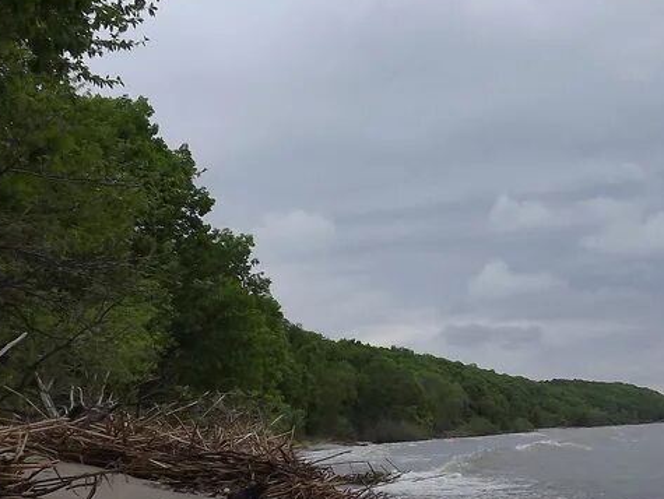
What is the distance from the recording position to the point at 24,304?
871cm

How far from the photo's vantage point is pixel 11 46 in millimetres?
6497

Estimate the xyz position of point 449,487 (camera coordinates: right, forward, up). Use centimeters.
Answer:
(177, 1367, -358)

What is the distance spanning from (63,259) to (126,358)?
13.0 ft

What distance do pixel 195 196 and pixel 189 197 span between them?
1.40 m

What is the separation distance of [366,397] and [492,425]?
12284 millimetres

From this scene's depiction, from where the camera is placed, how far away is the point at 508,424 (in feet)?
248

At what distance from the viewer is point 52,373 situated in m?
10.6

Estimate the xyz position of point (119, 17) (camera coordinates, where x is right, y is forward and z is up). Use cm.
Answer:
(-191, 916, 210)

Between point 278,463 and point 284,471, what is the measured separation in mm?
290

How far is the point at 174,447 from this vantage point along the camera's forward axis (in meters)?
7.00

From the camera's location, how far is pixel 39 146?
25.5 ft

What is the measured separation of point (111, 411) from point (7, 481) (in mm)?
3170

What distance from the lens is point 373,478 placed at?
952 centimetres

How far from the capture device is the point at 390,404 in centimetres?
6741

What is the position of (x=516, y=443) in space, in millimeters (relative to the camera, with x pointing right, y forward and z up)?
(5869, 28769, -6175)

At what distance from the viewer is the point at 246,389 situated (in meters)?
28.6
